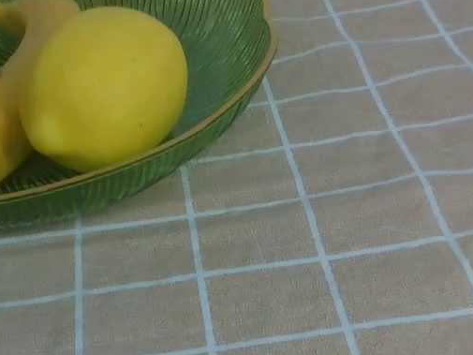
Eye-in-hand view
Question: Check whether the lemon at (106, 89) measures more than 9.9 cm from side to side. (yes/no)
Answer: No.

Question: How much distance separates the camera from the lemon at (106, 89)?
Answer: 34.9 cm.

